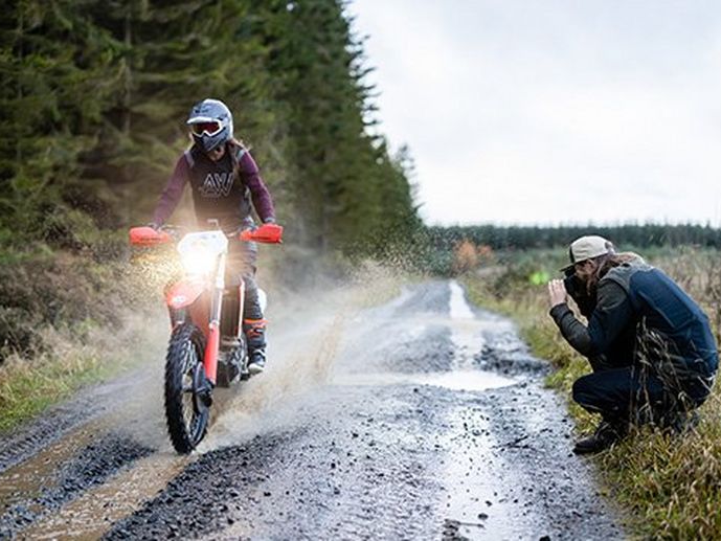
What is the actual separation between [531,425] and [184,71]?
15404 mm

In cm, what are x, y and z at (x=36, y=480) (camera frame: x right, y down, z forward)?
(-205, 133, 524)

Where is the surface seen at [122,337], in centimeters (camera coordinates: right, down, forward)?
(-339, 96, 1180)

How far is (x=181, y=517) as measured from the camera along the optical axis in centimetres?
442

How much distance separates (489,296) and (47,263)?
19.4 meters

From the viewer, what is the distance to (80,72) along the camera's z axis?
15.7 metres

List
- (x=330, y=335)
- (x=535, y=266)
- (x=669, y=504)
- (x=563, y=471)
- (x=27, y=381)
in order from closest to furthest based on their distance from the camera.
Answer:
(x=669, y=504)
(x=563, y=471)
(x=27, y=381)
(x=330, y=335)
(x=535, y=266)

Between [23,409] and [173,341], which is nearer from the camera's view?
[173,341]

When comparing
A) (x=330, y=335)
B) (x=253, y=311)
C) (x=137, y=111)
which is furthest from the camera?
(x=137, y=111)

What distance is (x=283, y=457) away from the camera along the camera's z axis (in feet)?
18.8

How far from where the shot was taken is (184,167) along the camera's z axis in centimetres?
695

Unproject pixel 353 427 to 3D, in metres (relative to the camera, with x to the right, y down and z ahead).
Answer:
(-0.06, 1.28, 6.74)

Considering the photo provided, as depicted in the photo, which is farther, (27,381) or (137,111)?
(137,111)

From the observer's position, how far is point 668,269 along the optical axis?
12526mm

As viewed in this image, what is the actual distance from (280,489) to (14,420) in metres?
3.25

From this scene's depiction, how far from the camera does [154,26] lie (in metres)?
20.9

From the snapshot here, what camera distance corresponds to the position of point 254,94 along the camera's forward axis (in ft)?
80.1

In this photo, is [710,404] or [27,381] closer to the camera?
[710,404]

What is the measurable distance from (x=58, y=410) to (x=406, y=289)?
28.0 meters

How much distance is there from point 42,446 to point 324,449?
2.13m

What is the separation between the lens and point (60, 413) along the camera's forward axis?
7381 mm

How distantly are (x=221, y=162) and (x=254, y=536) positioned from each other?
3.64 meters

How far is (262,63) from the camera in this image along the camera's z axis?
2911 centimetres
